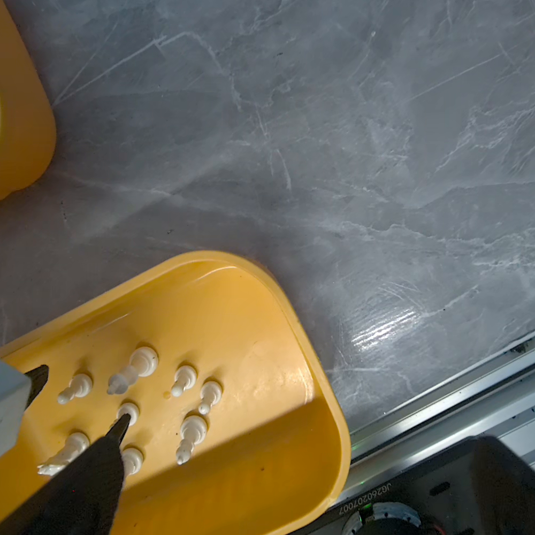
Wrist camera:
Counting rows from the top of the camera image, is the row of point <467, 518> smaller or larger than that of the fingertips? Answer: larger
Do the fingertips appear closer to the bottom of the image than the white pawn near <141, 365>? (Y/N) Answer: Y
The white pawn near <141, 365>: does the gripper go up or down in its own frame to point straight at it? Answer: down
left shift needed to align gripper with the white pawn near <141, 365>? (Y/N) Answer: Y
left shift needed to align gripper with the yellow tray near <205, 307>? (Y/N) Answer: Y
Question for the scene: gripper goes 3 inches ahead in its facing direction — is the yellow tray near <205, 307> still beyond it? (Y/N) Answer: Y
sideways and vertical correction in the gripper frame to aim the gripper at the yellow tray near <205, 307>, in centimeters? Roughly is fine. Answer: left 6 / down 6
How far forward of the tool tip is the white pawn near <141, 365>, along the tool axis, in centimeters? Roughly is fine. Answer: 13
